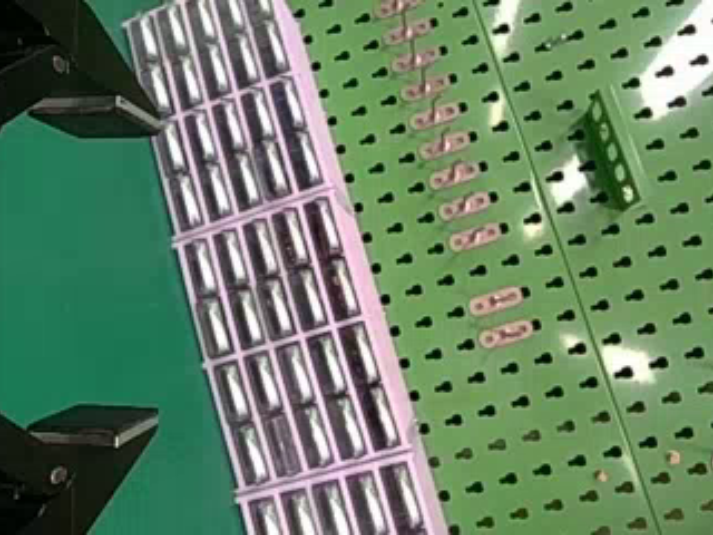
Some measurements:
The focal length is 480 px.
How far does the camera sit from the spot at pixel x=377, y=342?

58.2 centimetres

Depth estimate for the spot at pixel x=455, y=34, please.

75.1 centimetres

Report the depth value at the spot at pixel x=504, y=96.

72.7 centimetres

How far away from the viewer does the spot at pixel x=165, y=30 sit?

66.9 centimetres

